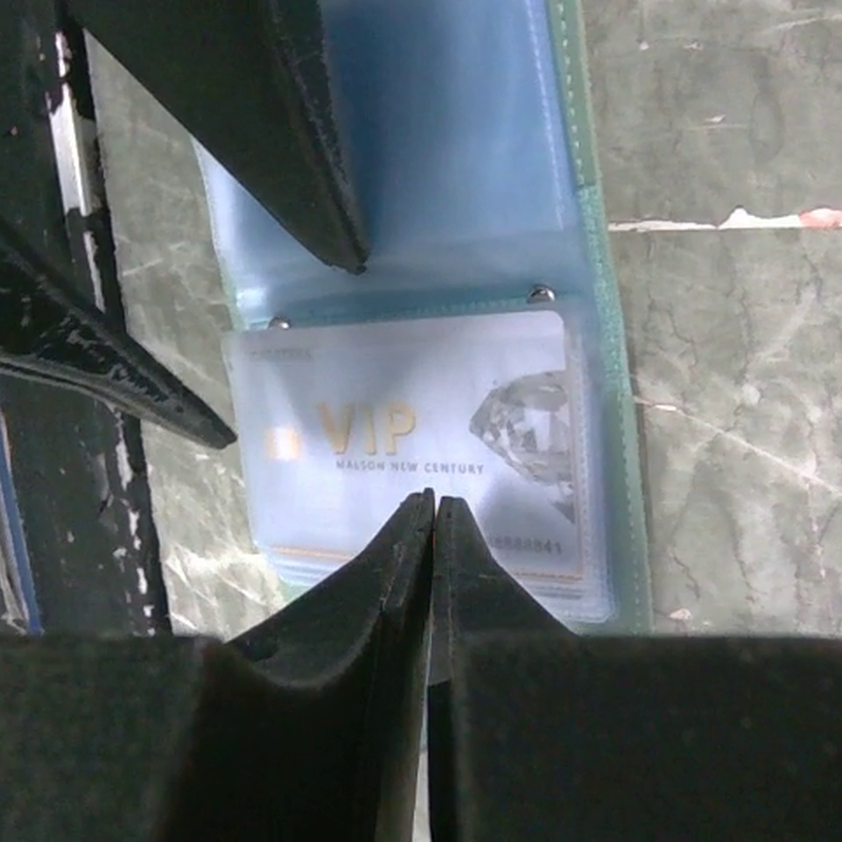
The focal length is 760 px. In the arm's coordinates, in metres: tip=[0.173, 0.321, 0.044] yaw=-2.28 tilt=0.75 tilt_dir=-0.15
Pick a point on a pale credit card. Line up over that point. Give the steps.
Pale credit card: at (390, 407)
Going straight down, the gripper lands at: (476, 483)
Gap right in the image ≈ -0.022 m
Gap up in the image ≈ 0.014 m
Image right, in the arm's axes = (cos(yaw), sin(yaw)) = (cos(-2.28), sin(-2.28)) = (-0.651, -0.759)
Image up, in the arm's axes = (-sin(yaw), cos(yaw)) = (0.759, -0.651)
Move = gap right × image right + gap up × image up = -0.022 × (-0.651, -0.759) + 0.014 × (0.759, -0.651) = (0.025, 0.008) m
New position = tip + move = (0.173, 0.321) + (0.025, 0.008) = (0.198, 0.329) m
Length of the move = √(0.025² + 0.008²) = 0.026 m
Lined up to begin with (within 0.02 m)? 0.026 ≥ 0.02, so no
